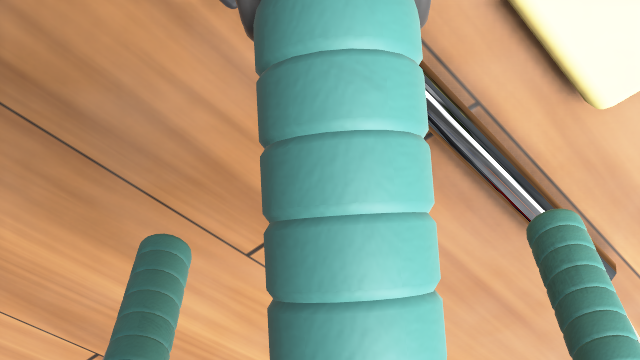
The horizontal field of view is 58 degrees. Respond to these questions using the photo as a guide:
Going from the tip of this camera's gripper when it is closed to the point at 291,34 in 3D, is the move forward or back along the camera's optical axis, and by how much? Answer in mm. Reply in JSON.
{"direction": "back", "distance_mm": 90}

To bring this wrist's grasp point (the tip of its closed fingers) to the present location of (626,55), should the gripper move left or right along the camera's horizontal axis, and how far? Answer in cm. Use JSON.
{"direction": "right", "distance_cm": 9.3}

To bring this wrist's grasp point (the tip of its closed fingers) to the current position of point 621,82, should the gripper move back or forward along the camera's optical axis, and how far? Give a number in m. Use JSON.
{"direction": "forward", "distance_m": 0.064}

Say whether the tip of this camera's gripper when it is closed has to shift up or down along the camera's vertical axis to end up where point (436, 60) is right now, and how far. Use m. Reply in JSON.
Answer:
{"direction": "up", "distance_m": 0.035}

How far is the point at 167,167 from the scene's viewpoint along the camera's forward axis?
0.788ft

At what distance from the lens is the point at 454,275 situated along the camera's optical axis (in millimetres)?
291

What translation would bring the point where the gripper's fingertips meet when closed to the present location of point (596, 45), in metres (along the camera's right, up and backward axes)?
(0.082, 0.036, -0.054)

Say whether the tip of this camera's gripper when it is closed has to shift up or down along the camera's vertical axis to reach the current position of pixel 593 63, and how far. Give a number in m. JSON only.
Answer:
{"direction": "up", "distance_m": 0.031}

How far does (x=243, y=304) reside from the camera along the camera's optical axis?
307 millimetres

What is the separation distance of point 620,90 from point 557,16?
4.0 cm

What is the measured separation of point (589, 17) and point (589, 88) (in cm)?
2.8

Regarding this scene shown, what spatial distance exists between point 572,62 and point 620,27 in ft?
0.06

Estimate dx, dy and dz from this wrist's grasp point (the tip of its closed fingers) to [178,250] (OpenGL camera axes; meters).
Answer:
(-0.043, -0.025, -0.015)

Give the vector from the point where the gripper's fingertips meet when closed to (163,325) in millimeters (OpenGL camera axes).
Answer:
(-42, -40, 0)

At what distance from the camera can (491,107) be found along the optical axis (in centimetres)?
22.1

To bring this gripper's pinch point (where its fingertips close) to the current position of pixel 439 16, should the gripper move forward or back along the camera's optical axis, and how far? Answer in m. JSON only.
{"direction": "forward", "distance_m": 0.062}

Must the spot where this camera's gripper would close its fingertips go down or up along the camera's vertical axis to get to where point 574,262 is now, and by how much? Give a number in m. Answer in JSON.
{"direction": "down", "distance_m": 0.026}

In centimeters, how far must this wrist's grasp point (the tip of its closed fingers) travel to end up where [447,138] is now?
8.8

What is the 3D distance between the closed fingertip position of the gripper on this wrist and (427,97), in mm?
75

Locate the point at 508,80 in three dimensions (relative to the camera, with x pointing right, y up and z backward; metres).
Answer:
(0.069, 0.036, -0.212)
